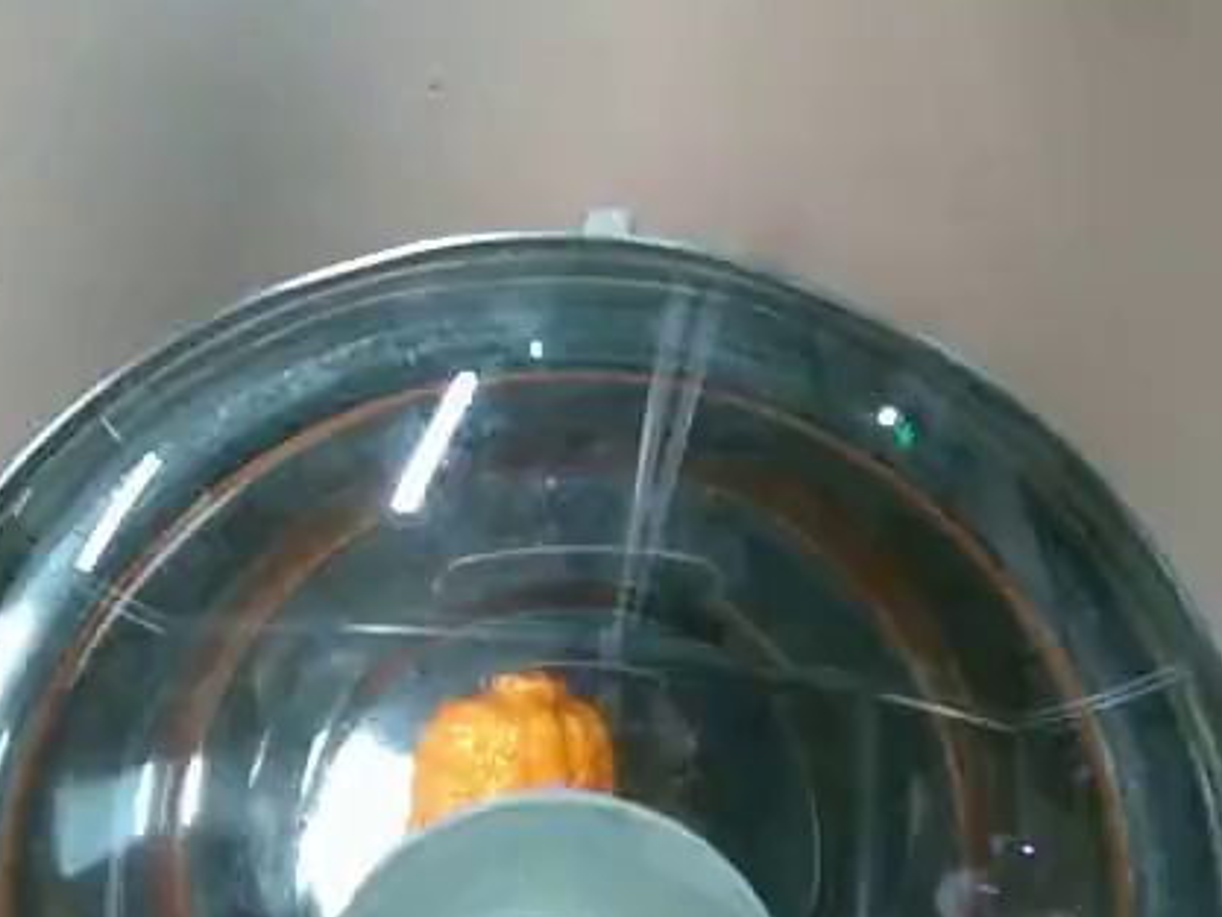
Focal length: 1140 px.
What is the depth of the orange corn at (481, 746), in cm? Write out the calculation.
Physical span ≈ 4.2 cm
Edge pixels: (413, 760), (606, 722)
Span in the image = √((606 - 413)² + (760 - 722)²) = 197 px
Depth = focal length · physical span / span in the image = 1140 · 4.2 / 197 = 24.3 cm
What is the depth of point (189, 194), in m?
0.323
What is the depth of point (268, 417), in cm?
19.5
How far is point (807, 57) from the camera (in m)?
0.326
